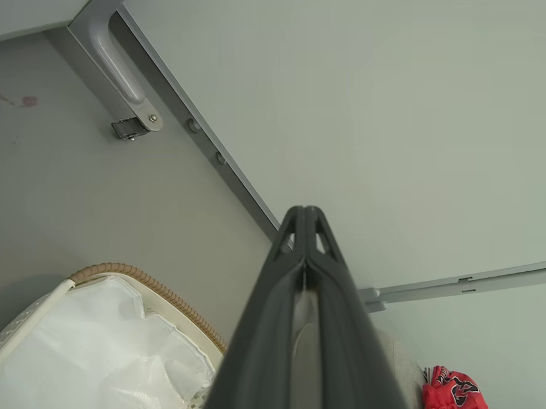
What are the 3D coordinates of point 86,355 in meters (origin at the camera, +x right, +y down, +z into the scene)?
(-0.240, 0.195, 0.391)

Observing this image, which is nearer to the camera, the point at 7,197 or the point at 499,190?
the point at 7,197

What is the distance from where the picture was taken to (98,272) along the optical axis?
34.5 centimetres

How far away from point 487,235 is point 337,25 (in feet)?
1.919

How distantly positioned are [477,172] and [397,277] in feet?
1.272

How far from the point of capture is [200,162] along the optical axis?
0.749 m

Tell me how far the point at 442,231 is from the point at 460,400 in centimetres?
35.9

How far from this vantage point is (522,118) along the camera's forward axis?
48.3 centimetres

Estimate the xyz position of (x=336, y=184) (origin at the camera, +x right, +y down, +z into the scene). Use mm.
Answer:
(153, -48, 690)

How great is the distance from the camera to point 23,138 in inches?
17.79

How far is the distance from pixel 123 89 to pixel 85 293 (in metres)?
0.345

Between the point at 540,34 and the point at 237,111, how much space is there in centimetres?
54.6

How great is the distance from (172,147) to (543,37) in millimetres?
716

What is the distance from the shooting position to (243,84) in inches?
23.46

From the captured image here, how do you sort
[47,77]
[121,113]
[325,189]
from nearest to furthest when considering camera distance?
[47,77], [121,113], [325,189]

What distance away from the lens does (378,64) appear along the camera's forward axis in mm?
504

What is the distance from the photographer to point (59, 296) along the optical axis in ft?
0.968

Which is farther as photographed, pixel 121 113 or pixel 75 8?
pixel 121 113

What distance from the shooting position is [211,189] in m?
0.756

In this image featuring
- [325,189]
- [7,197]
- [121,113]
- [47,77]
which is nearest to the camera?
[7,197]

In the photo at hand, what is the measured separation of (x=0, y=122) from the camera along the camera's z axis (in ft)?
1.415

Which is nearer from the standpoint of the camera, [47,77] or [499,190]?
[47,77]

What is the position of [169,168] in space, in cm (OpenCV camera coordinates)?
(-22.4, -8.0, 66.4)
